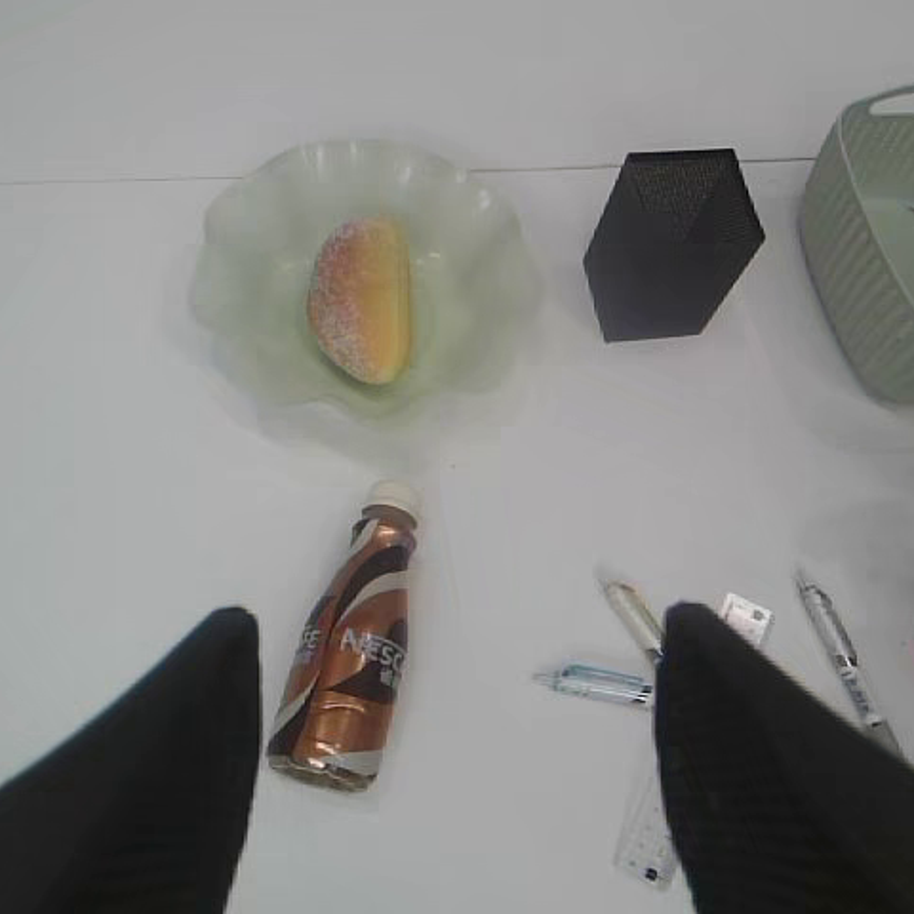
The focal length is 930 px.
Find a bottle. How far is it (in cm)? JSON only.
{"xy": [339, 694], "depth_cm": 46.4}
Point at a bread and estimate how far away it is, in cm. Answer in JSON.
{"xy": [360, 271], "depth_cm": 57.5}
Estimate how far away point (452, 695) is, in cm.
52.8
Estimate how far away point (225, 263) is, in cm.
58.8
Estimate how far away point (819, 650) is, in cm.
56.5
